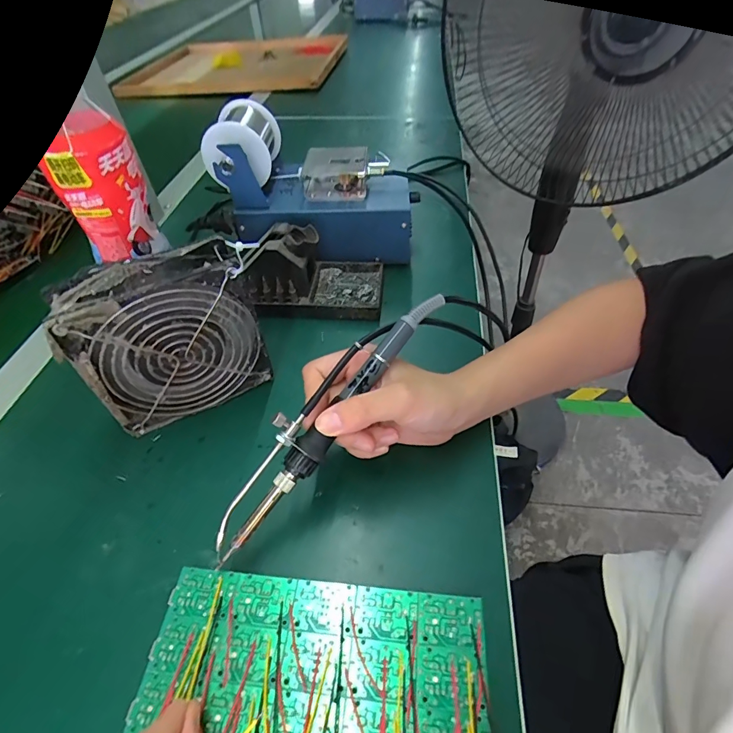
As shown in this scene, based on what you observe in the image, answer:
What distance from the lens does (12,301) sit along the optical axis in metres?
0.493

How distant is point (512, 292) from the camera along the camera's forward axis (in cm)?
170.4

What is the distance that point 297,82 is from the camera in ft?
3.021

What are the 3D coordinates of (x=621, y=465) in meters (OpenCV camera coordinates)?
(0.678, 0.262, 1.125)

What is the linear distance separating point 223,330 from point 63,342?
0.313ft

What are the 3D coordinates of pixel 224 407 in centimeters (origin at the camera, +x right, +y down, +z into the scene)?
(-11.6, 3.3, 34.7)

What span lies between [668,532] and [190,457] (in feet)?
3.736

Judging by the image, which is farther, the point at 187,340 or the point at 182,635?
the point at 187,340

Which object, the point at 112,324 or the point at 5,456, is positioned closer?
the point at 112,324

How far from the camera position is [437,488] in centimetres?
30.0

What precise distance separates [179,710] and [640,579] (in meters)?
0.377

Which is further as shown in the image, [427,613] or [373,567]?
[373,567]

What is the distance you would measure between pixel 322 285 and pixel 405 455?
0.216 meters

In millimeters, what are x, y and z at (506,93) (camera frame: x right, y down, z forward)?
(173, -337, 522)

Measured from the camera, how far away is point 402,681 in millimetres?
214

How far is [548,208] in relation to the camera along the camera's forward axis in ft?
2.232

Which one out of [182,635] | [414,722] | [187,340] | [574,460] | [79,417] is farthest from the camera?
[574,460]

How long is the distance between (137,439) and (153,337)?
0.095 meters

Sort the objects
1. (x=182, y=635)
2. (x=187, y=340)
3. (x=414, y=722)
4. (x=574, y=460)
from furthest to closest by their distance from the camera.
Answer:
(x=574, y=460)
(x=187, y=340)
(x=182, y=635)
(x=414, y=722)

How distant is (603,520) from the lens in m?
1.025

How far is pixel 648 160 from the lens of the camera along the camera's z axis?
56.5 cm

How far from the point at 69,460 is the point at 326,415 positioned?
0.698 ft

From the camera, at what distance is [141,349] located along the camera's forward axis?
28.2 cm
